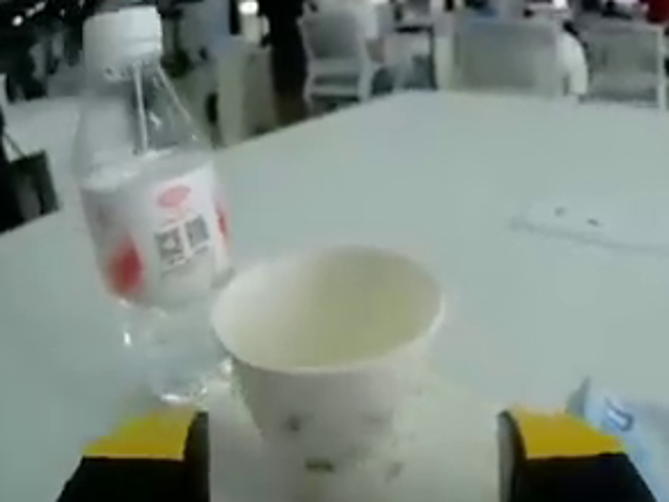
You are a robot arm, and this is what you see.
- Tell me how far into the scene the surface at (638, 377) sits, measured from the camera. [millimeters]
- 198 millimeters.
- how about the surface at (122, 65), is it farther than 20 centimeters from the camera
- No.
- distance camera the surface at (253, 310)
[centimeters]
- 16.2 centimeters.
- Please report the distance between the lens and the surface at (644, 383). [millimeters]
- 193 millimeters.
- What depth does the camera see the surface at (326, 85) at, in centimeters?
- 284.9 centimeters.
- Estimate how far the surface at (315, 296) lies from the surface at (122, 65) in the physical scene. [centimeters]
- 11.3 centimeters.
